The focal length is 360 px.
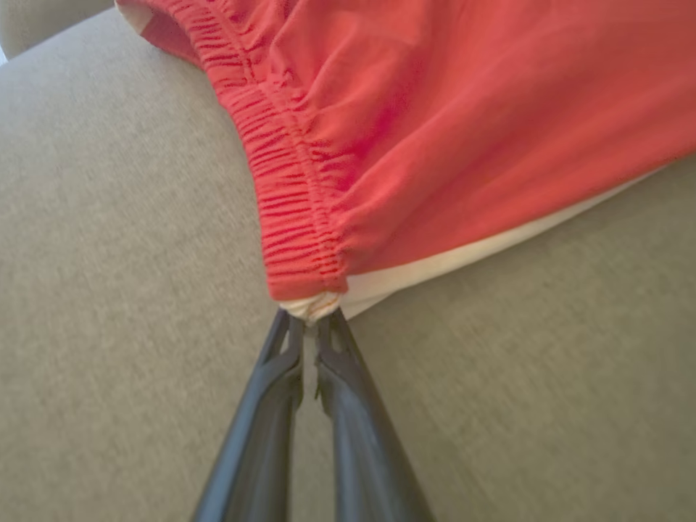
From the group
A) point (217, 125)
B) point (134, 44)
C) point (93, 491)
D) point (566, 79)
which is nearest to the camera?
point (93, 491)

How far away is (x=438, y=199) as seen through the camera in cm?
11.8

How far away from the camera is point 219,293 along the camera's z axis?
119 millimetres

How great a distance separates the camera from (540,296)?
120mm

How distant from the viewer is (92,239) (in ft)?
0.42

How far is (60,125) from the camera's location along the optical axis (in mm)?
153

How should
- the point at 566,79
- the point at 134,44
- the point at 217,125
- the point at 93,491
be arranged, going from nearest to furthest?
the point at 93,491 < the point at 566,79 < the point at 217,125 < the point at 134,44

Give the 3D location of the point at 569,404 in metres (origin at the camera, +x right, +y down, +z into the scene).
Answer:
(0.064, 0.042, 0.110)

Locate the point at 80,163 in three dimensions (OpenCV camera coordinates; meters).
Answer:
(-0.119, -0.043, 0.142)

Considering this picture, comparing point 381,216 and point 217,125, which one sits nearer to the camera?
point 381,216

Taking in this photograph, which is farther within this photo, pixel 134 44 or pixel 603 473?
pixel 134 44

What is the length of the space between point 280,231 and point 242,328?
0.122 ft

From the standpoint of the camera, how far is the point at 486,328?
11.6cm

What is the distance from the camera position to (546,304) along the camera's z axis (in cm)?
11.9

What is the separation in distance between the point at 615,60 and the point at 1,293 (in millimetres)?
244

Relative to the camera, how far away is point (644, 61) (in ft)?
0.44

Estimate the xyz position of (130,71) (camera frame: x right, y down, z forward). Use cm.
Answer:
(-11.2, -9.8, 16.7)

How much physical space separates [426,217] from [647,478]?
9.6 cm

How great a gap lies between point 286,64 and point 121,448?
136 mm

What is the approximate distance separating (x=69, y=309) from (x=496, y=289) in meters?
0.15

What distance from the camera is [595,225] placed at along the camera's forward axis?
129mm

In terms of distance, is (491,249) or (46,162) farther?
(46,162)

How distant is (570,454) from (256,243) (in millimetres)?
114
